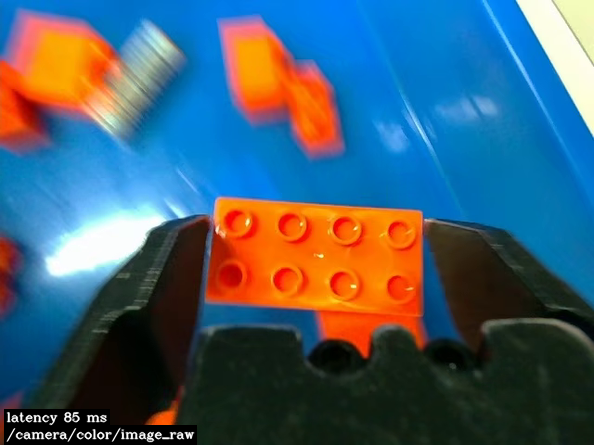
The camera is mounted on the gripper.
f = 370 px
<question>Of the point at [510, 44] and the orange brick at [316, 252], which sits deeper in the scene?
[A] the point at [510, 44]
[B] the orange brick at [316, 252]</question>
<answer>[A]</answer>
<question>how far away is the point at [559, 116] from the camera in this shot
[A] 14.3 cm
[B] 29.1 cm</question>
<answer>[A]</answer>
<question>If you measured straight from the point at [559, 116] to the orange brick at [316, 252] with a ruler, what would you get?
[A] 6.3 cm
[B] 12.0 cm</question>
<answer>[B]</answer>
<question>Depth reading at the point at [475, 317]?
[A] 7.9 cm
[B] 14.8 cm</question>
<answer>[A]</answer>
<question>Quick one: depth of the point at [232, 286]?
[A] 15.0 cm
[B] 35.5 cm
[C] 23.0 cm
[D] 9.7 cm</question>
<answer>[D]</answer>
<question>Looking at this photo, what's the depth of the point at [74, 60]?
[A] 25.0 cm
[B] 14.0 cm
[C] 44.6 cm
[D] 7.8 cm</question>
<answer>[B]</answer>
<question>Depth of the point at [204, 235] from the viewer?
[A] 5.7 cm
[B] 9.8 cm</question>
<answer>[B]</answer>
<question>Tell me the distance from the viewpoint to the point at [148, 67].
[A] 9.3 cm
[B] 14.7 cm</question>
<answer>[B]</answer>
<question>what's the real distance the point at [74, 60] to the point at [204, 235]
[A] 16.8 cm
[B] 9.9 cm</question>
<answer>[B]</answer>
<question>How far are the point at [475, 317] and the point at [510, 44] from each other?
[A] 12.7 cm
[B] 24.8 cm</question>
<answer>[A]</answer>
